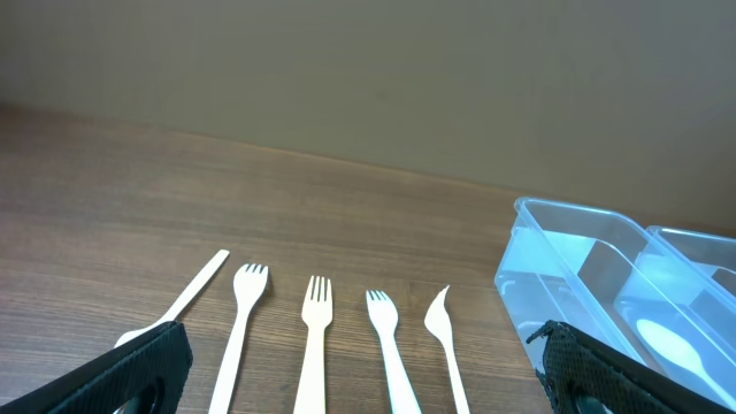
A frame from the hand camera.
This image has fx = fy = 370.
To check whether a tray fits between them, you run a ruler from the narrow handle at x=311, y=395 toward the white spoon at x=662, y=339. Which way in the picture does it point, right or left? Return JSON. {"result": "right"}
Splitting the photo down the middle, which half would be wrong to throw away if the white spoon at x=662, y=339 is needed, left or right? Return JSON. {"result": "right"}
